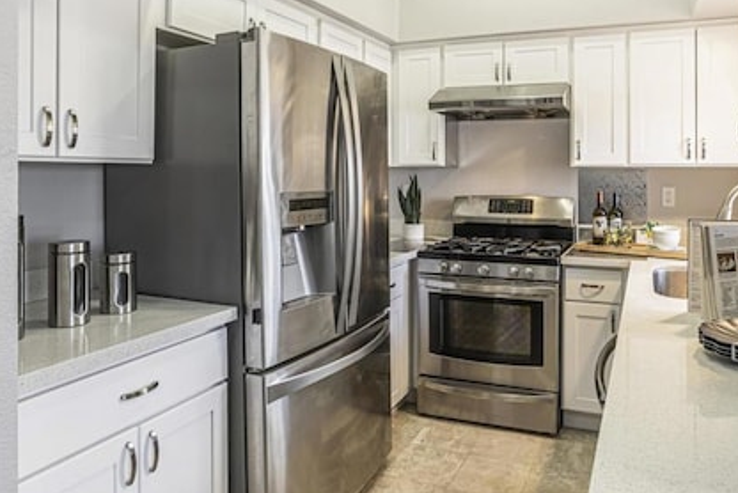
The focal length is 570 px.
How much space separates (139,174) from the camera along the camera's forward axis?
210 cm

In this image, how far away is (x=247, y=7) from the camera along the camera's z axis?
234 cm

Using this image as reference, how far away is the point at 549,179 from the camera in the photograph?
3.42 m

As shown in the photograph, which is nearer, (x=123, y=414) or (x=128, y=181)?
(x=123, y=414)

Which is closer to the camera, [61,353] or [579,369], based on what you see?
[61,353]

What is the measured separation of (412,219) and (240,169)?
5.81ft

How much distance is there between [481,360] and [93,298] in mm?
1840

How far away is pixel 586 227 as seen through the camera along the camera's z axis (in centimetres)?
335

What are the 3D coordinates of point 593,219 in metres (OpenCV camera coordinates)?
(1.35, -0.16, 3.25)

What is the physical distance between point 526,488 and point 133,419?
163cm

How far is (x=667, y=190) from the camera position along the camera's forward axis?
313 cm

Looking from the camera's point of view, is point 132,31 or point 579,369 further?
point 579,369

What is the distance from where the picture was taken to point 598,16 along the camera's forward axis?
283 centimetres

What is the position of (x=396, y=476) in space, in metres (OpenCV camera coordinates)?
(0.14, 1.02, 2.64)

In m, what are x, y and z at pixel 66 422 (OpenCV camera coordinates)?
(-0.70, 0.41, 1.50)

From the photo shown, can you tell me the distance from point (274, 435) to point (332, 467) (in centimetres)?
37

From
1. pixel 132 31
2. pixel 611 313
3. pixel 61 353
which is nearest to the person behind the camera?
pixel 61 353

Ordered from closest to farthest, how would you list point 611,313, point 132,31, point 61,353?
1. point 61,353
2. point 132,31
3. point 611,313

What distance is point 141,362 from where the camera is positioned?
5.46 feet

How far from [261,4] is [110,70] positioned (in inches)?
31.4

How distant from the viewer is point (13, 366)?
125 cm

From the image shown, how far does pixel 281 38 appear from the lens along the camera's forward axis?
1846mm

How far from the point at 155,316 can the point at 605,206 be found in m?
2.56
